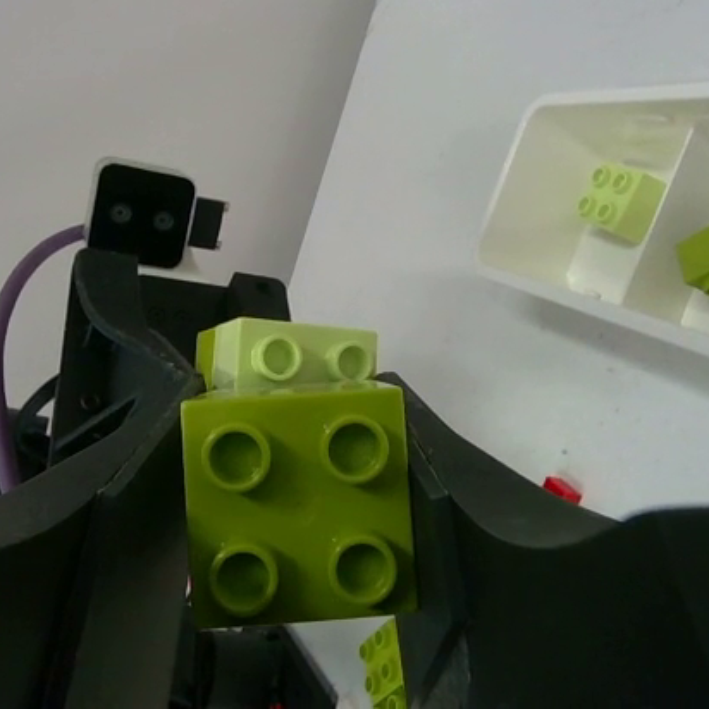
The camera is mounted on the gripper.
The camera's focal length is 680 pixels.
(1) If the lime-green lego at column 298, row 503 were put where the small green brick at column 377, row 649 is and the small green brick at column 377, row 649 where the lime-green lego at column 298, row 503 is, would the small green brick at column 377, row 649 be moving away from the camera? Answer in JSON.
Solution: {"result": "no"}
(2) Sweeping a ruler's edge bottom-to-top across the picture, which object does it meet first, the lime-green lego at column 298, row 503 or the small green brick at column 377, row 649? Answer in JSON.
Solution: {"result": "the small green brick"}
